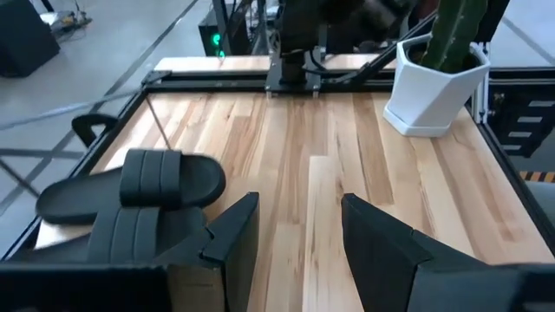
Question: Does reaching the black slides located at (130, 195) mean moving the hand left or right?
Answer: Left.

